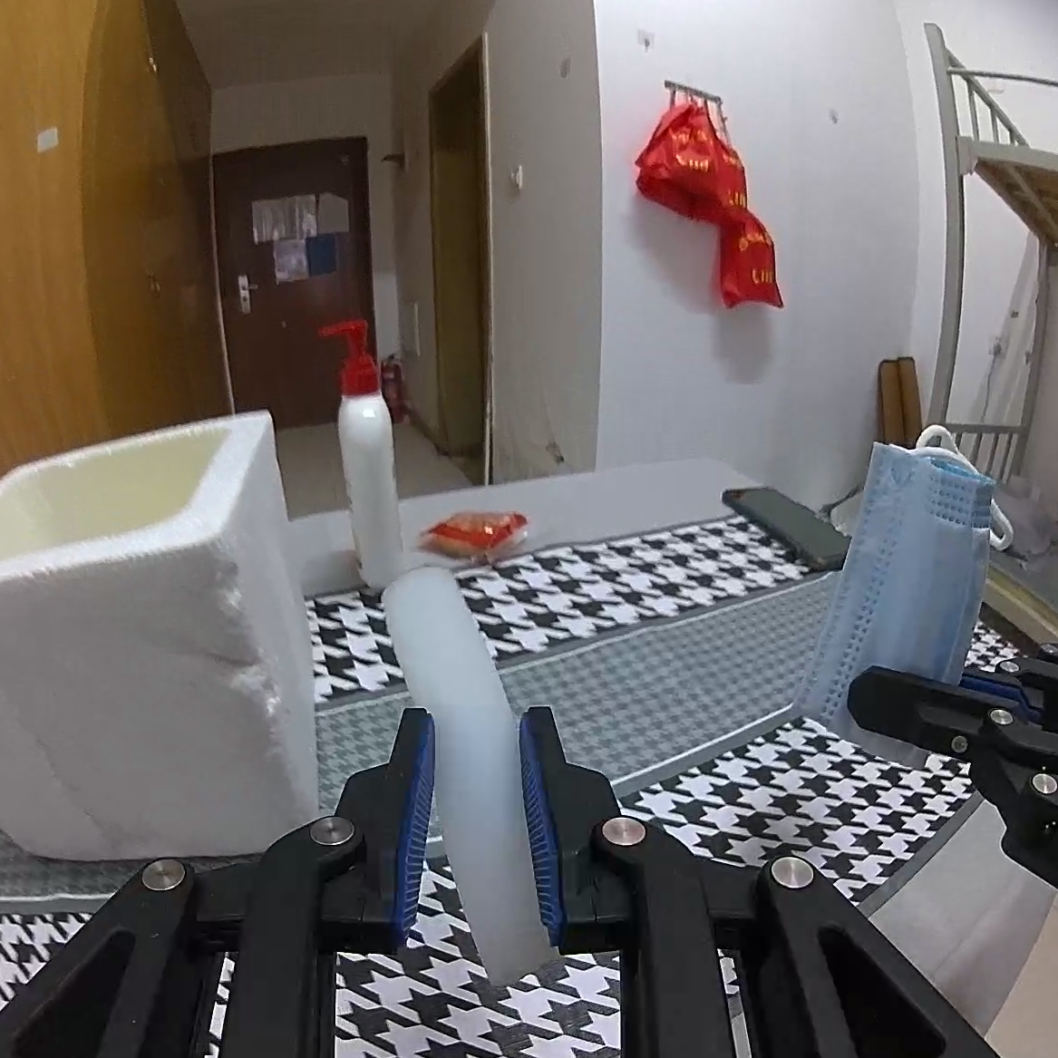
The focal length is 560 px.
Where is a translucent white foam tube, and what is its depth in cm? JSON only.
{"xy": [462, 730], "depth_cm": 12.1}
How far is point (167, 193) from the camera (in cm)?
163.2
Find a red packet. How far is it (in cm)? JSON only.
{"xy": [476, 530], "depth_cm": 46.6}
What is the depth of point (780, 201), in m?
1.24
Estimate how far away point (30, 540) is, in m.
0.25
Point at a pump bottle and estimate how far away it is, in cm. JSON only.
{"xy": [369, 485], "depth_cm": 38.9}
